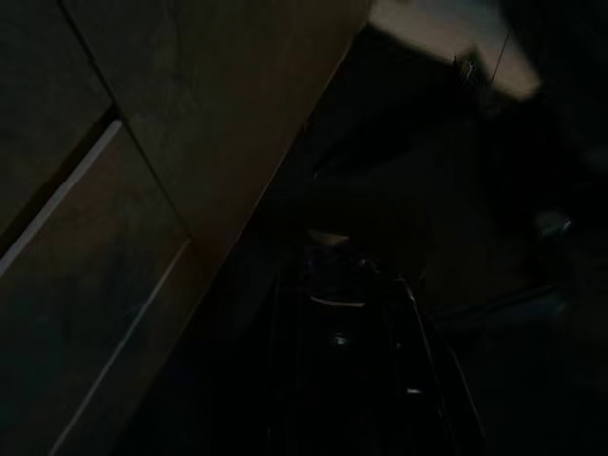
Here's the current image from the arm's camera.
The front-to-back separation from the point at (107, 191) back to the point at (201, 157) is 0.133 m.
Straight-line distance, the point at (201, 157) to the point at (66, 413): 0.299 m.
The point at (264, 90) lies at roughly 0.503 m from the camera.
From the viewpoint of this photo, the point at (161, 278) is 0.463 m away.
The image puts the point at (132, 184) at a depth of 0.305 m.
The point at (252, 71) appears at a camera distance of 0.435 m.
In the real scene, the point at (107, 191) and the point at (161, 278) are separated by 0.209 m, point to point.
